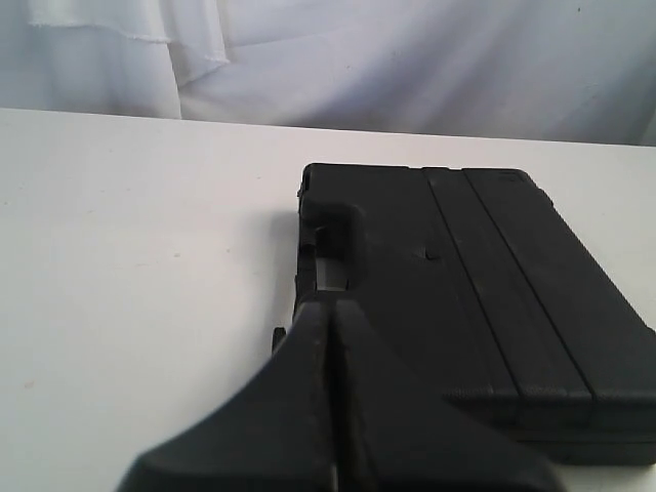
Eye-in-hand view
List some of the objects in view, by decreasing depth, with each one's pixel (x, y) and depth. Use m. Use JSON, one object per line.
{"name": "white curtain", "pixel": [563, 70], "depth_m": 0.848}
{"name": "black plastic case", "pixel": [475, 280], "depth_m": 0.338}

